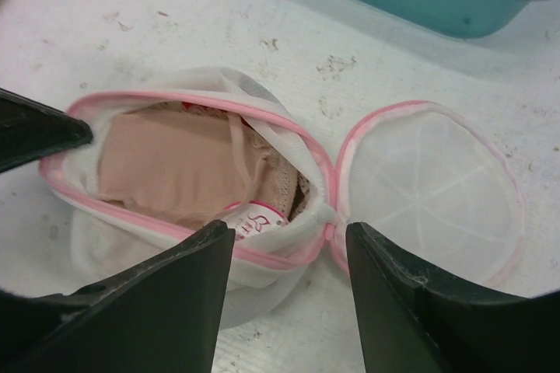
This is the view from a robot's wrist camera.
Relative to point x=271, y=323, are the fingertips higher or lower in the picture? The fingertips are higher in the picture.
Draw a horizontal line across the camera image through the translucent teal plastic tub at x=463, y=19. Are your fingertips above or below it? The fingertips appear below the translucent teal plastic tub at x=463, y=19 in the camera image.
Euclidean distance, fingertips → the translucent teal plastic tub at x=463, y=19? The Euclidean distance from the gripper fingertips to the translucent teal plastic tub is 267 millimeters.
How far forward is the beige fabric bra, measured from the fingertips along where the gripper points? Only counting the approach direction, the beige fabric bra is forward of the fingertip plane by 64 millimeters.
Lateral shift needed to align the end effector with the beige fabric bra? Centering the tool tip on the beige fabric bra calls for a sideways translation of 63 millimeters to the left.
